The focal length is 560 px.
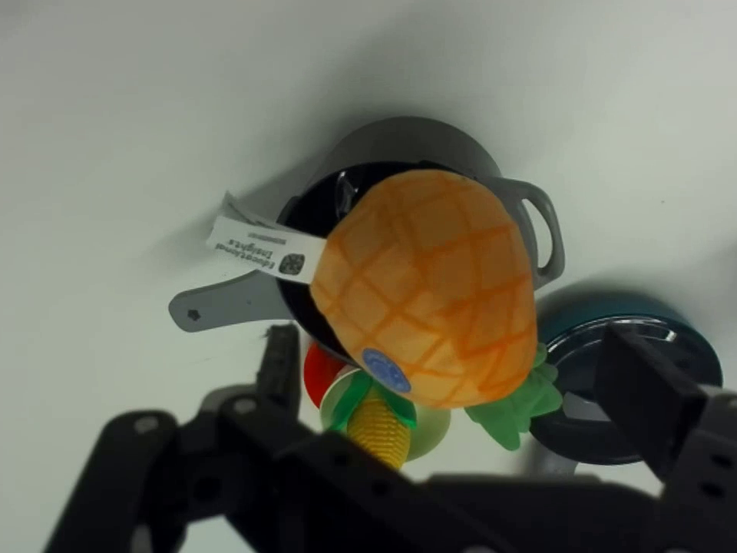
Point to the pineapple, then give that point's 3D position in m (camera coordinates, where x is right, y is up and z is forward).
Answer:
(430, 284), at (0.020, -0.003, 0.184)

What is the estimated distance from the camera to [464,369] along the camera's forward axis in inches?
7.50

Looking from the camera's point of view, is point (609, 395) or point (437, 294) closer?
point (609, 395)

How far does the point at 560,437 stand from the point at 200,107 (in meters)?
0.29

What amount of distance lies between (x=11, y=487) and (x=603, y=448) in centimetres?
46.9

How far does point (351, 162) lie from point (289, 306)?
77 millimetres

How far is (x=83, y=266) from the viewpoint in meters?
0.36

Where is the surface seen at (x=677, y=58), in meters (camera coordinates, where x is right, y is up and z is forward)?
(0.153, 0.108, 0.289)

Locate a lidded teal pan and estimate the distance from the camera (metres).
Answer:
(573, 367), 0.336 metres

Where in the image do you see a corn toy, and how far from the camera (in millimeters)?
(378, 430), 317 millimeters

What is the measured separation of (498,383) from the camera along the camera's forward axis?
201 millimetres

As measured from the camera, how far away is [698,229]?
326mm

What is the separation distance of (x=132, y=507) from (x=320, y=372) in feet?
0.89

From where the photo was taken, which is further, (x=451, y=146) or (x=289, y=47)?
(x=289, y=47)

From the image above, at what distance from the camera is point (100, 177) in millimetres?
337

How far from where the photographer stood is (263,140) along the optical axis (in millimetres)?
321

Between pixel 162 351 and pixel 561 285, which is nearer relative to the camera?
pixel 561 285

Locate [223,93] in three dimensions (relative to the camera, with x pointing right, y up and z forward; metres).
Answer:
(-0.081, 0.102, 0.311)

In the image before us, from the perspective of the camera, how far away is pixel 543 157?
12.37 inches

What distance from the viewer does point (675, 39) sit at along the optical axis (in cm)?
28.5
